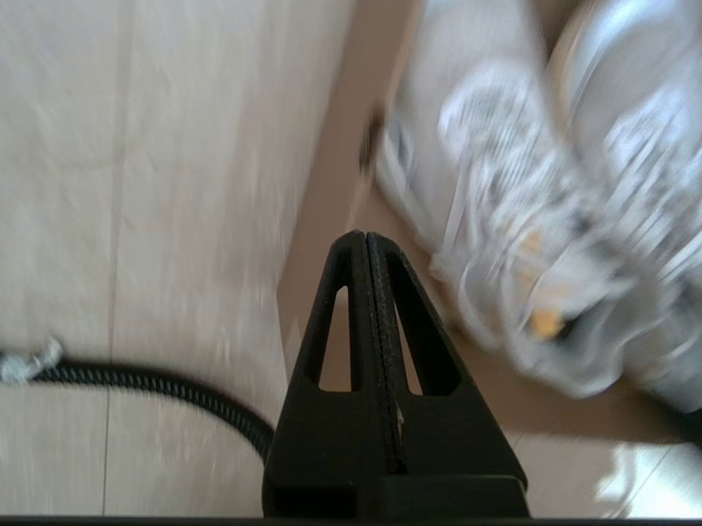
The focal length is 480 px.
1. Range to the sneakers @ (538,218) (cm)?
28.6
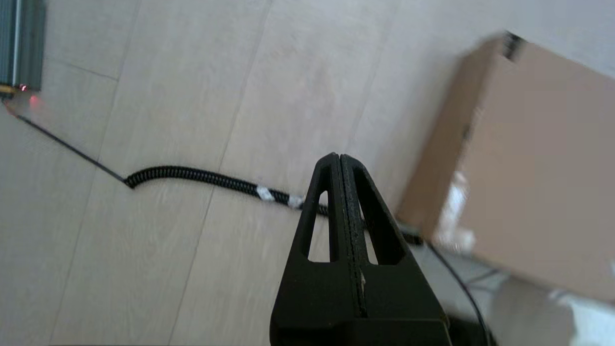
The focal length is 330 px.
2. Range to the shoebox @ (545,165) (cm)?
43.5
